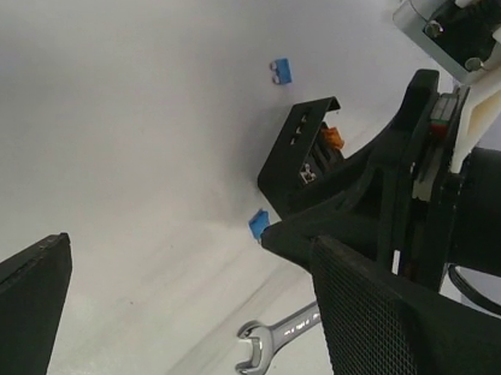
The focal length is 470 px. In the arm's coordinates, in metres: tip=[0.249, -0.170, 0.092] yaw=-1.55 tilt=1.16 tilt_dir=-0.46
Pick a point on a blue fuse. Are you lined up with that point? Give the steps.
Blue fuse: at (280, 67)
Going straight down, the gripper lands at: (35, 233)
Offset right in the image ≈ 0.191 m
Offset up in the image ≈ 0.119 m
Image right, in the arm's axes = (cos(yaw), sin(yaw)) = (cos(-1.55), sin(-1.55)) = (0.021, -1.000)
Image up, in the arm's axes = (-sin(yaw), cos(yaw)) = (1.000, 0.021)
Move = offset right · image right + offset up · image up = 0.191 · (0.021, -1.000) + 0.119 · (1.000, 0.021) = (0.123, -0.189) m
Target = tip + move = (0.249, -0.170) + (0.123, -0.189) = (0.372, -0.359) m
Length of the move = √(0.123² + (-0.189)²) = 0.225 m
Lined up (within 0.02 m)? 0.225 ≥ 0.02, so no
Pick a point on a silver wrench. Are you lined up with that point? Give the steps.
Silver wrench: at (269, 338)
Going straight down, the gripper lands at: (35, 233)
Offset right in the image ≈ 0.169 m
Offset up in the image ≈ -0.075 m
Image right, in the arm's axes = (cos(yaw), sin(yaw)) = (cos(-1.55), sin(-1.55)) = (0.021, -1.000)
Image up, in the arm's axes = (-sin(yaw), cos(yaw)) = (1.000, 0.021)
Move = offset right · image right + offset up · image up = 0.169 · (0.021, -1.000) + (-0.075) · (1.000, 0.021) = (-0.071, -0.171) m
Target = tip + move = (0.249, -0.170) + (-0.071, -0.171) = (0.178, -0.341) m
Length of the move = √((-0.071)² + (-0.171)²) = 0.185 m
Lined up (within 0.02 m)? 0.185 ≥ 0.02, so no
